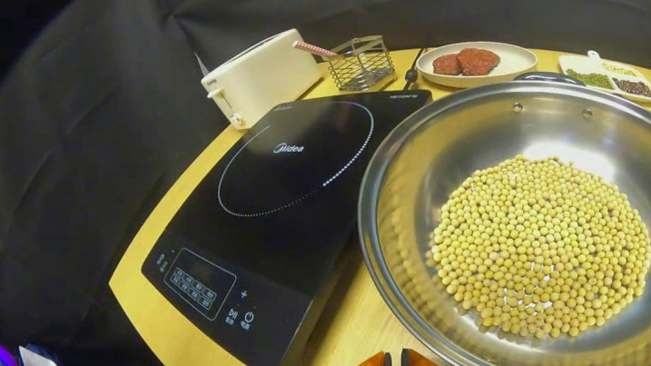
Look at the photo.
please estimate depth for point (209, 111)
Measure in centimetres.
Roughly 88.0 centimetres.
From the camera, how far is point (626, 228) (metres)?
Roughly 0.123 metres.
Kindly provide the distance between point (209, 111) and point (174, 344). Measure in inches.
Roughly 31.9 inches.
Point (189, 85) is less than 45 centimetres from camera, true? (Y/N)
N.
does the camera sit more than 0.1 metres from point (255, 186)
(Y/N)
Y.
